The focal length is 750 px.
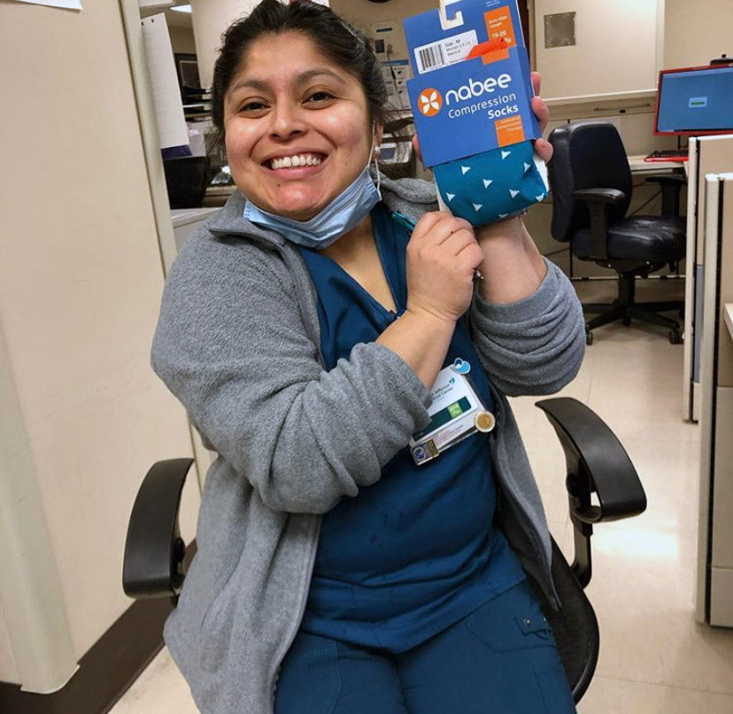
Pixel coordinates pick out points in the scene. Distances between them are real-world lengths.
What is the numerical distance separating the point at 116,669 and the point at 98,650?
101 millimetres

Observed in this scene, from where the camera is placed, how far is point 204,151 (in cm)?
217

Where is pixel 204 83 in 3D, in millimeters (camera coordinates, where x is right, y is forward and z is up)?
(-459, 2125, 776)

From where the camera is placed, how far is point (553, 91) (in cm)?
466

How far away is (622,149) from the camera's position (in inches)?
154

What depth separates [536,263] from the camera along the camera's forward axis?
1.06 meters

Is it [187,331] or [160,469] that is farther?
[160,469]

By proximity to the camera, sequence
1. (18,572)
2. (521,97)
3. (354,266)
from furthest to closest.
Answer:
(18,572) > (354,266) > (521,97)

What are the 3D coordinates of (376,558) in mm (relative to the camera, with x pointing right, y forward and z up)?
(13, 987, -266)

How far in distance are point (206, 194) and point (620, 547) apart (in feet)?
5.28

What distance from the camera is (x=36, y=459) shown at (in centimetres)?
148

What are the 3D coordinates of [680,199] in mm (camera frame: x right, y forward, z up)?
(1830, 4359, 916)

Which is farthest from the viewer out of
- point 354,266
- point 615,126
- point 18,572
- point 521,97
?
point 615,126

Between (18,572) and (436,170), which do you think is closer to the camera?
(436,170)

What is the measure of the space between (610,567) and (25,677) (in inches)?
58.8

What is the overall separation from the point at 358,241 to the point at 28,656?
1120 millimetres

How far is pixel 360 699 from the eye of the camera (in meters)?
0.94

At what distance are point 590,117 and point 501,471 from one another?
4019mm

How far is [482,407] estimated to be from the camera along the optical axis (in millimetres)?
1041

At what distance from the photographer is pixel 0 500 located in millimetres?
1415

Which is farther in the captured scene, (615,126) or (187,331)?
(615,126)

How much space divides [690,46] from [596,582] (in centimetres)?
441

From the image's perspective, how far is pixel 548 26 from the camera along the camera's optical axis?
4555mm
